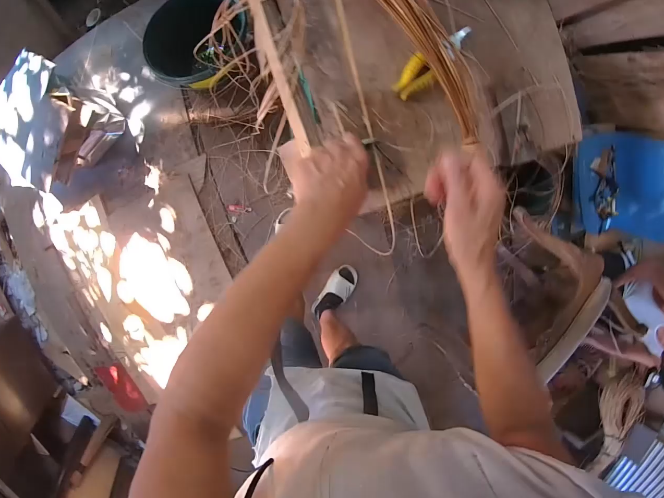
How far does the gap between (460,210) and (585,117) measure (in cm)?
172.4

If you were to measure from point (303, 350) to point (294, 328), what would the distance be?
56 mm

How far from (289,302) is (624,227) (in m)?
1.842

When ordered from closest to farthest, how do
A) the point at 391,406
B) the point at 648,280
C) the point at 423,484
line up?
the point at 423,484, the point at 391,406, the point at 648,280

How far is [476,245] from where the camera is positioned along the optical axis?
28.0 centimetres

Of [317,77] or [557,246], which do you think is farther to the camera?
[557,246]

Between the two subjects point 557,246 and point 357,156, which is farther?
point 557,246

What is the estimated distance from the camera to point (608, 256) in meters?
1.066

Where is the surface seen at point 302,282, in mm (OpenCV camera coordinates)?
(-27, 30, 290)

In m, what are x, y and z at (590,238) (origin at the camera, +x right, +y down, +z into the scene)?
(1.502, -0.097, 1.435)

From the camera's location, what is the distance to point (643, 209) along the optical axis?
1.088m

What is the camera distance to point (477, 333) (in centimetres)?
32.4

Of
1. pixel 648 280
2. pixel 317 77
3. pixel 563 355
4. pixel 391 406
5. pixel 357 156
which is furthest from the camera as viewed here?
pixel 648 280

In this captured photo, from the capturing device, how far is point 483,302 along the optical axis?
297 millimetres

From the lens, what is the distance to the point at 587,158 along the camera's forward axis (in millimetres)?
1076

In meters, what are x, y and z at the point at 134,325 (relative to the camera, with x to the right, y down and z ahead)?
(-0.924, 0.326, 1.244)

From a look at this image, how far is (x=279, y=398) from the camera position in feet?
1.713

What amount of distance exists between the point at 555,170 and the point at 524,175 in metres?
0.390

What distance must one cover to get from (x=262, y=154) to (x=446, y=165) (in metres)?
0.951

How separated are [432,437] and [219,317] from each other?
25.1 centimetres

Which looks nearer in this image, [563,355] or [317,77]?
[317,77]

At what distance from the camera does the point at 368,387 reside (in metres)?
0.529

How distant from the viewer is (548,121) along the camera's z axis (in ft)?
1.415
